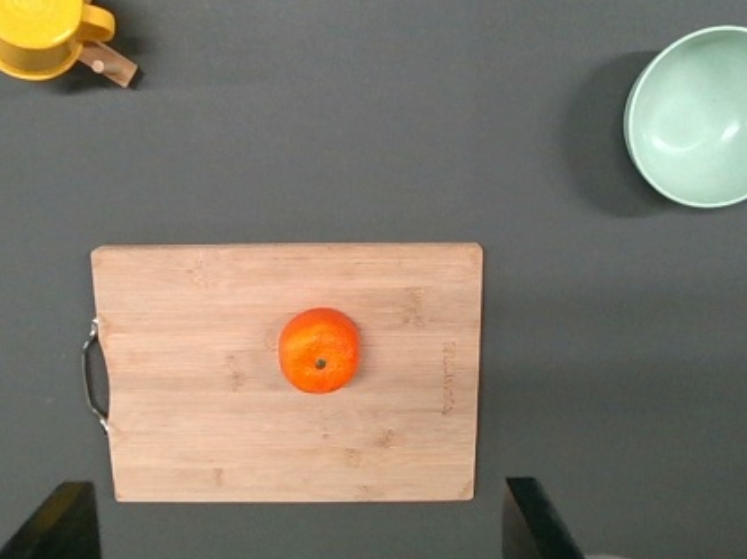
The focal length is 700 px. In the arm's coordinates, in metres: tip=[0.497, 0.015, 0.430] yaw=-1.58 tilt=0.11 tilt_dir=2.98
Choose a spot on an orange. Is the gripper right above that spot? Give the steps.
Orange: pixel (318, 343)
Where the gripper would land: (343, 236)
Error right in the picture ≈ -0.018 m
Error up in the picture ≈ -0.073 m
Picture right, in the arm's axes = (cos(yaw), sin(yaw)) = (cos(-1.58), sin(-1.58)) = (-0.009, -1.000)
Picture up, in the arm's axes = (-sin(yaw), cos(yaw)) = (1.000, -0.009)
Move = error right · picture right + error up · picture up = -0.018 · (-0.009, -1.000) + (-0.073) · (1.000, -0.009) = (-0.073, 0.019) m
Goal = tip + move = (0.497, 0.015) + (-0.073, 0.019) = (0.424, 0.034) m
Length of the move = √((-0.073)² + 0.019²) = 0.075 m
Lined up (within 0.02 m)? 0.075 ≥ 0.02, so no
